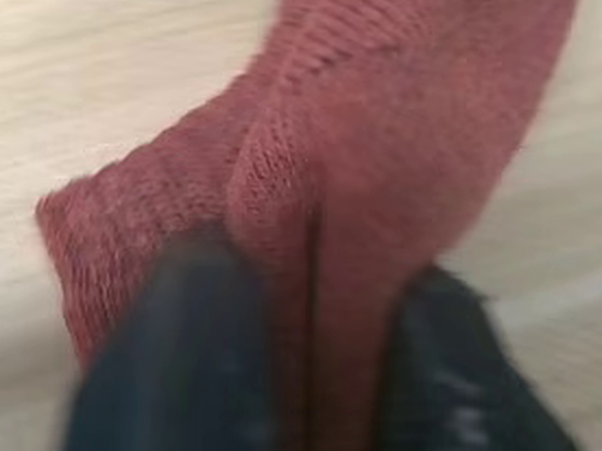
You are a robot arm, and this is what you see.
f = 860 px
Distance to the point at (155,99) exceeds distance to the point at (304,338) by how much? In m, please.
0.046m
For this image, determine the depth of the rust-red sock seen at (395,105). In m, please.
0.086m
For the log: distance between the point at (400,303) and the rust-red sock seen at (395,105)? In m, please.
0.021m
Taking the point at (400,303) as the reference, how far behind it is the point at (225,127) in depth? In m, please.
0.023m
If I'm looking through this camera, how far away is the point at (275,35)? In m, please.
0.112m
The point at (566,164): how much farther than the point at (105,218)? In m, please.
0.030m
